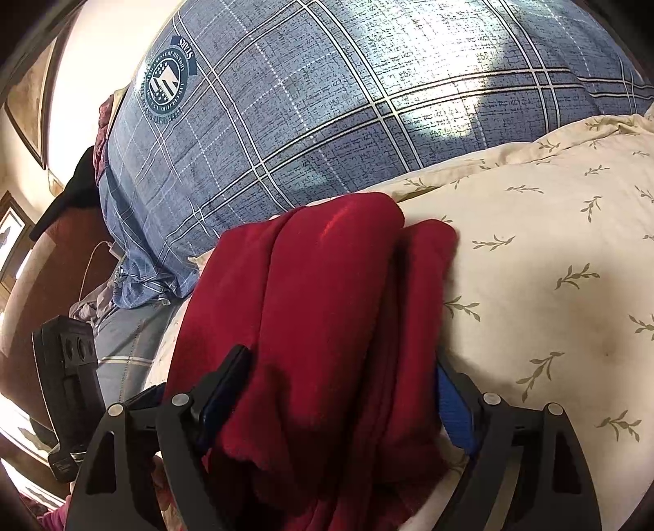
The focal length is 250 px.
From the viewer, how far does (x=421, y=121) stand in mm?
183

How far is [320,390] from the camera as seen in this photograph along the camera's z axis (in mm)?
83

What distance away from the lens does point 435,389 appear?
0.288ft

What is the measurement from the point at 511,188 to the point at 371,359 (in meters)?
0.146

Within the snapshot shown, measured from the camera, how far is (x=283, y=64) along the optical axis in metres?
0.187

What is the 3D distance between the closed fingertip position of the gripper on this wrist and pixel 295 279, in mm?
42

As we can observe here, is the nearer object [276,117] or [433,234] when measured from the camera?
[433,234]

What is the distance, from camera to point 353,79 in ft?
0.587

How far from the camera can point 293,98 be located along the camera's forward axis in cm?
20.9

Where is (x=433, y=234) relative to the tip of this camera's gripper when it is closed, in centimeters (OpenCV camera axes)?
(5.7, -6.1, 0.4)

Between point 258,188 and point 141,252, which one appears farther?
point 141,252

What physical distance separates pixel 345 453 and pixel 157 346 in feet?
1.818

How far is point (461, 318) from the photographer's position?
0.107m

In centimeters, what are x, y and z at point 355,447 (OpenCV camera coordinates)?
(1.0, 6.5, 7.9)

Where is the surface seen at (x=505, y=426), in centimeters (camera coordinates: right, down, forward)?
(5.4, 4.6, 5.3)

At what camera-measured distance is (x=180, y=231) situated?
0.390 meters

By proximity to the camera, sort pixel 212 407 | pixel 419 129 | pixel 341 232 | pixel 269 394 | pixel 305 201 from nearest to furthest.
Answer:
pixel 212 407 → pixel 269 394 → pixel 341 232 → pixel 419 129 → pixel 305 201

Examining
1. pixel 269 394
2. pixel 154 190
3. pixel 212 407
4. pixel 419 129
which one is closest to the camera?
pixel 212 407

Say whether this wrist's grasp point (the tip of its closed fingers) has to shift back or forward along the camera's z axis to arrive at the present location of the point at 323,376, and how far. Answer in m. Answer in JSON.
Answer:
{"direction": "back", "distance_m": 0.044}

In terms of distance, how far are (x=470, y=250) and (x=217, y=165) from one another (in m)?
0.314

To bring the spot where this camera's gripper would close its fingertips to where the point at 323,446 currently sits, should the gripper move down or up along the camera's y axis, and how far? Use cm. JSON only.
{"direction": "down", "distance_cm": 2.6}

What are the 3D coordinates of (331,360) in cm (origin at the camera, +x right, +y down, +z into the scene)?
(0.0, 3.0, 8.8)

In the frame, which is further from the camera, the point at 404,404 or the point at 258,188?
the point at 258,188

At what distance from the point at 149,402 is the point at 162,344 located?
0.854ft

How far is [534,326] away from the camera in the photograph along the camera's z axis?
0.081 meters

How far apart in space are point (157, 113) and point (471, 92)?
429mm
